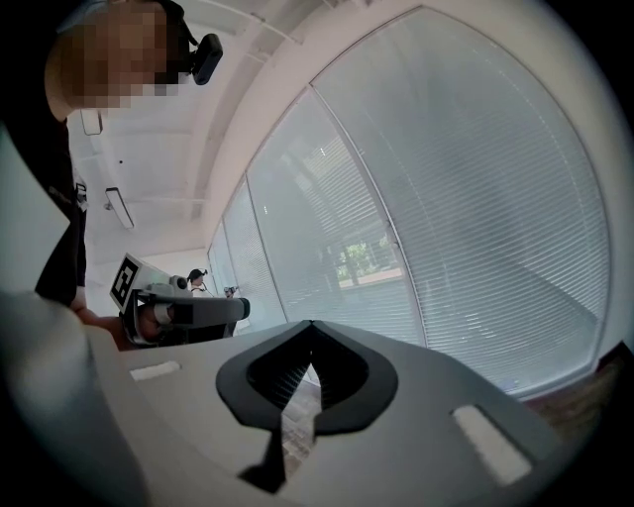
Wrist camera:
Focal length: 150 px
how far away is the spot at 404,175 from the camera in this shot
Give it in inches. It's about 22.5in away.
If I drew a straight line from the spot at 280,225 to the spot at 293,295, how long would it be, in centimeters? Roughly 57.8cm in a straight line.
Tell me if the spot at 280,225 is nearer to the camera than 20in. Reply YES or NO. NO.
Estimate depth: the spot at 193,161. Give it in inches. It's about 76.1in away.
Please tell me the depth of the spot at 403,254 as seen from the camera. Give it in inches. That's 24.3in.
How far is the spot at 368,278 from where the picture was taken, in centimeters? Maybe 76.4cm.
